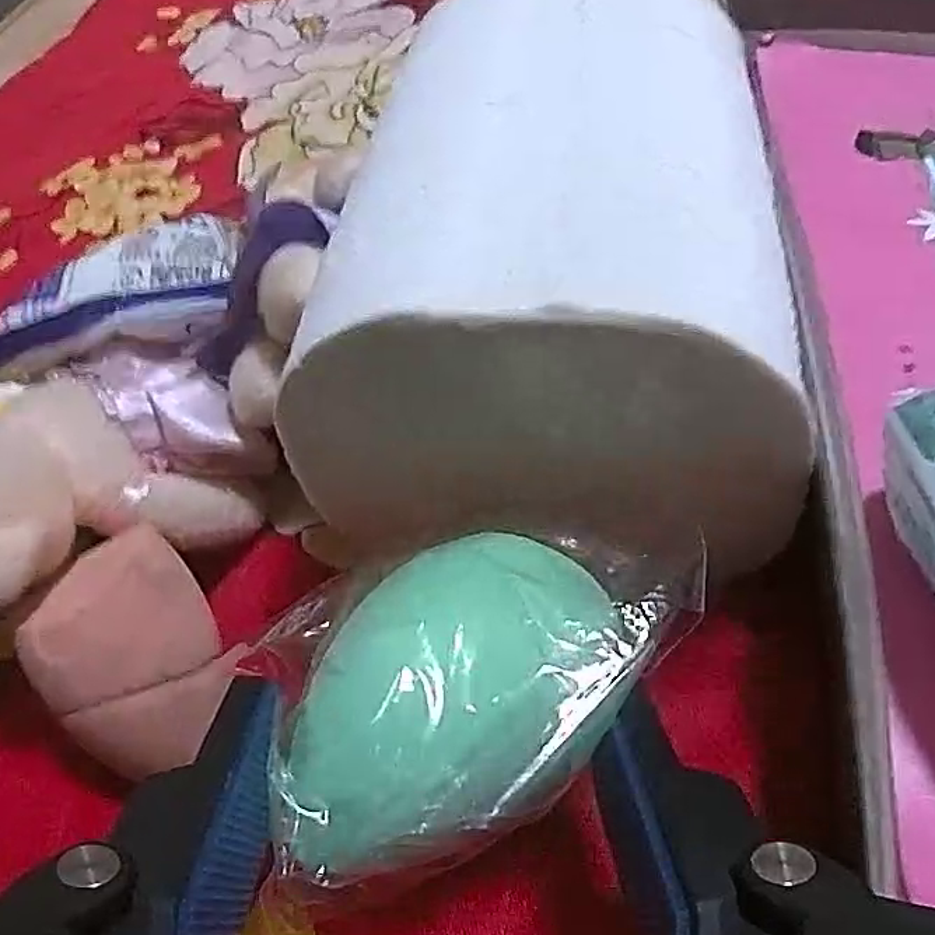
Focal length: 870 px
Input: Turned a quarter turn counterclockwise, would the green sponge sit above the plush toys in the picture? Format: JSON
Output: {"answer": "yes"}
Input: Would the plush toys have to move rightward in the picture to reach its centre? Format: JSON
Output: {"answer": "yes"}
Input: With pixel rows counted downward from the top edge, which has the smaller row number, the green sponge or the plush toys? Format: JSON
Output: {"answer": "the plush toys"}
